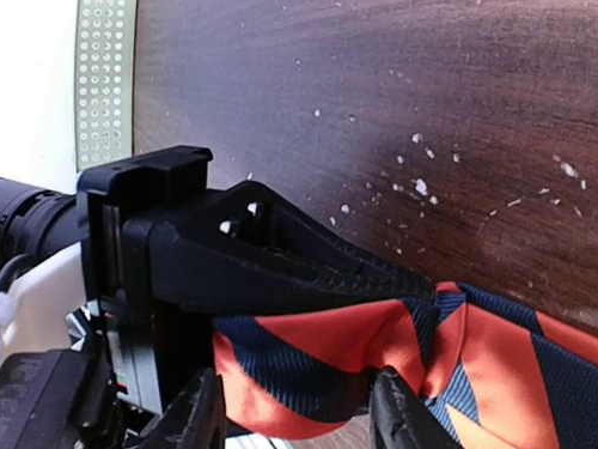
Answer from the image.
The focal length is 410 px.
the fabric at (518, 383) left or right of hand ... right
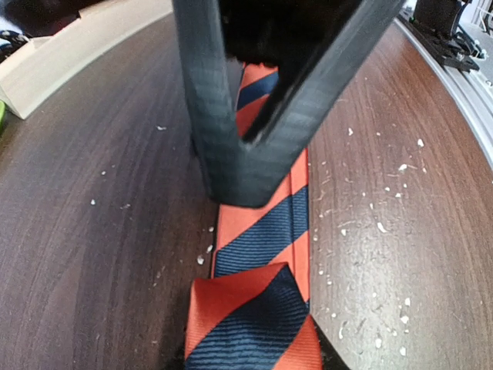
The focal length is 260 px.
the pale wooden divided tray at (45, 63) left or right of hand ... left
